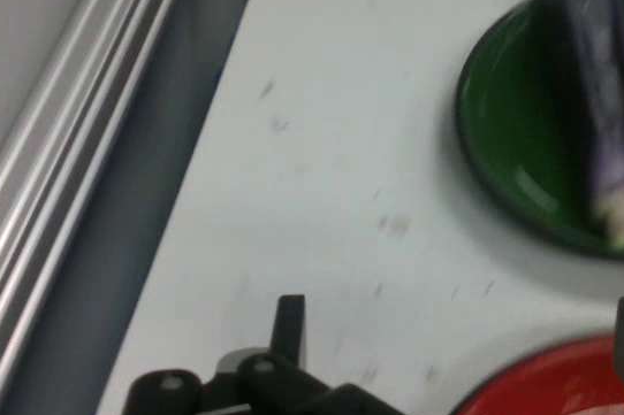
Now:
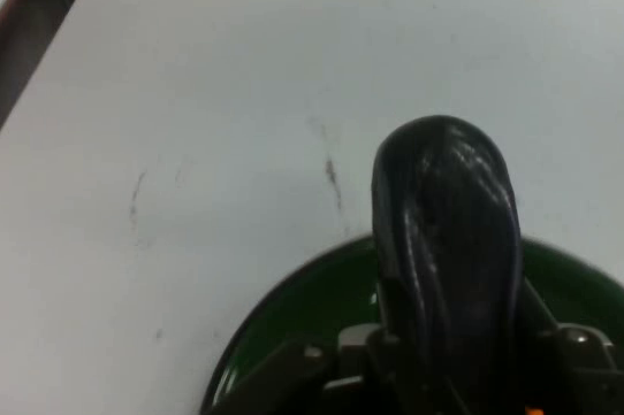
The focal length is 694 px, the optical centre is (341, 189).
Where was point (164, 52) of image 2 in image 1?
out of view
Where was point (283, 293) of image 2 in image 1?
[494, 28]
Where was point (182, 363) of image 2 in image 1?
[423, 84]
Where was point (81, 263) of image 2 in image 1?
[338, 34]
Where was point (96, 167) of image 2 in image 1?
out of view
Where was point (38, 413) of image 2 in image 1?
[332, 117]
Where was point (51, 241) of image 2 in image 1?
[313, 23]
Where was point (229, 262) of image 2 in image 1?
[444, 24]
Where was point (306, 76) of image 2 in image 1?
out of view
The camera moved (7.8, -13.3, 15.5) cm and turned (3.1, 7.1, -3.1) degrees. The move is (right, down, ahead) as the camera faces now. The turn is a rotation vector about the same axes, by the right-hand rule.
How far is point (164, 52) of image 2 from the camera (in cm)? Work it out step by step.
Match in image 1: out of view, so can't triangulate
Estimated depth ≈ 47.8 cm
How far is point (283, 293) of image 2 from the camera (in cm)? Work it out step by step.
Match in image 1: (494, 28)
Lens distortion: small
Corrected for the turn = (494, 28) rotated by (-3.1, -7.1, 3.1) degrees = (412, 76)
Disparity in y = 76 − 293 = -217 px
Pixels from centre = 76 − 189 = -113 px
Depth = (focal length × move down − pixels from centre × move ahead) / disparity = (694 × (-13.3) − (-113) × 15.5) / (-217) = (-9230.2 − (-1751.5)) / (-217) = -7478.7 / (-217) = 34.5 cm
